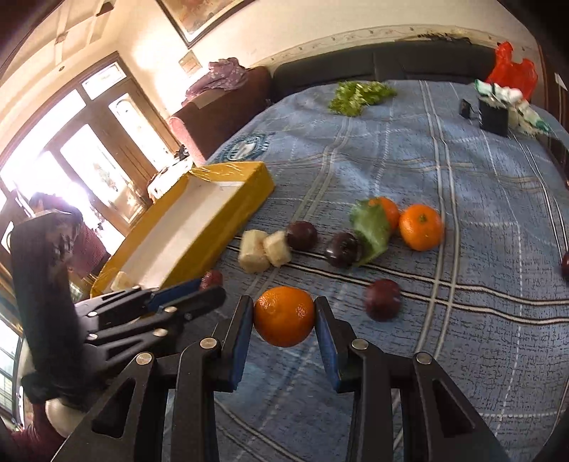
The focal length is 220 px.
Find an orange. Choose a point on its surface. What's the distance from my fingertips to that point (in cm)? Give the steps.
Where the fingertips would meet: at (283, 306), depth ≈ 12.9 cm
Orange: at (283, 313), depth ≈ 10.4 cm
Ahead = object depth - fingertip depth = 10.4 - 12.9 = -2.5 cm
Right of the fingertips ≈ 0.0 cm
Down from the fingertips ≈ -0.3 cm
Distance = sqrt(ahead^2 + right^2 + down^2) = sqrt((-2.5)^2 + 0.0^2 + (-0.3)^2) = 2.5 cm
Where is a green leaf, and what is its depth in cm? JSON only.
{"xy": [368, 220], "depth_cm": 16.3}
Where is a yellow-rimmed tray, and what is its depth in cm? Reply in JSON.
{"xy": [180, 236], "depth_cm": 31.8}
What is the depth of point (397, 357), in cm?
7.0
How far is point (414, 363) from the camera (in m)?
0.06
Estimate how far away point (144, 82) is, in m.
2.01
